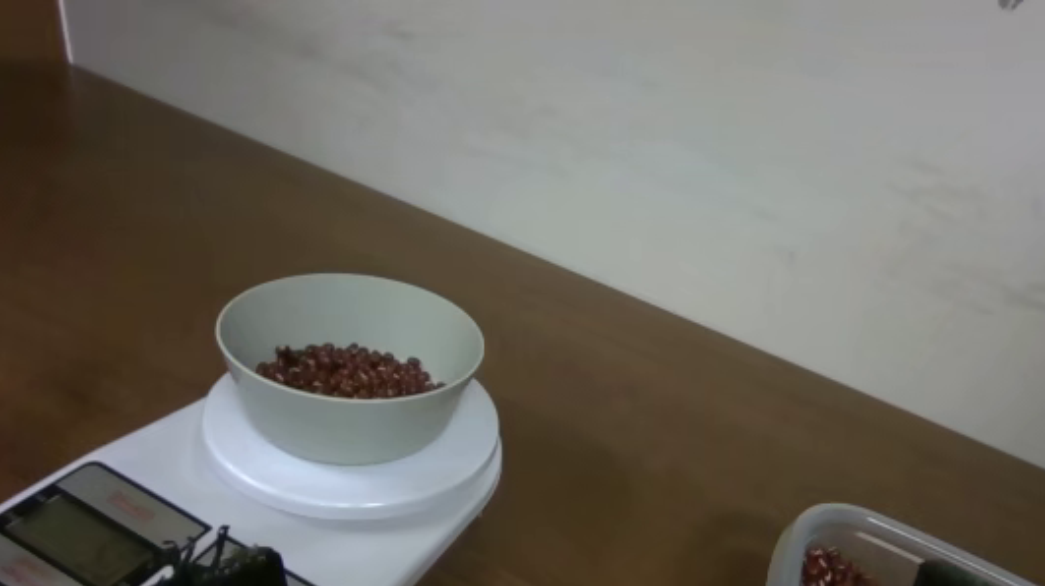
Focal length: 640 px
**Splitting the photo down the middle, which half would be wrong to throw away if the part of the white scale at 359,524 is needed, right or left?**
left

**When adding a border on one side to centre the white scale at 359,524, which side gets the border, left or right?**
left

